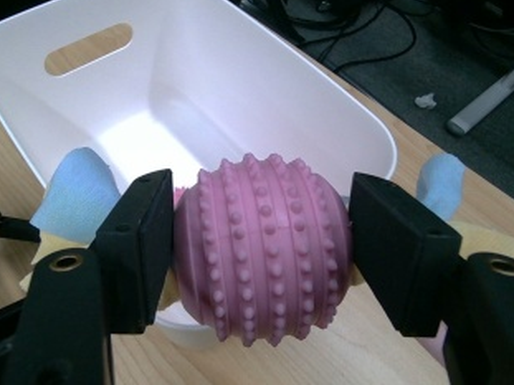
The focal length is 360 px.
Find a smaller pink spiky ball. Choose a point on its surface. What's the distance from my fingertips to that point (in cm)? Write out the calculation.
Where the fingertips would meet: pixel (260, 207), depth: about 11.2 cm
Smaller pink spiky ball: pixel (263, 250), depth: about 8.7 cm
Forward = object depth - fingertip depth = 8.7 - 11.2 = -2.5 cm
Right of the fingertips: about -0.1 cm
Down from the fingertips: about 0.9 cm
Distance = sqrt(forward^2 + right^2 + down^2) = sqrt((-2.5)^2 + (-0.1)^2 + 0.9^2) = 2.7 cm
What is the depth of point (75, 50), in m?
0.446
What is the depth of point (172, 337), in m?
0.274
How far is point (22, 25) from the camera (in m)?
0.258
